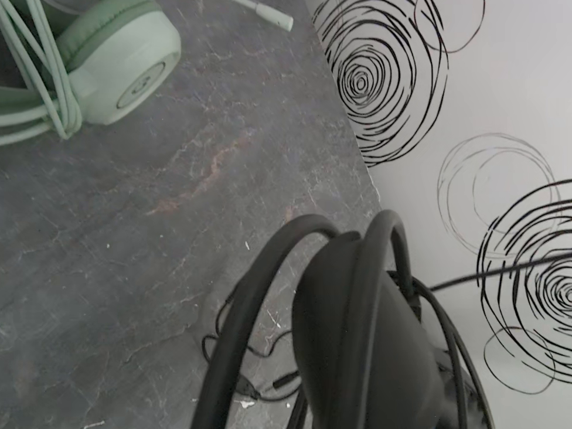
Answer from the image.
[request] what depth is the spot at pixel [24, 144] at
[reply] Looks like 0.32 metres.
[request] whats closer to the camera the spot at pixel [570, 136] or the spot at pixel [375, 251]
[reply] The spot at pixel [375, 251], I think.
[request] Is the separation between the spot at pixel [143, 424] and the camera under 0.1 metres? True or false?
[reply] false
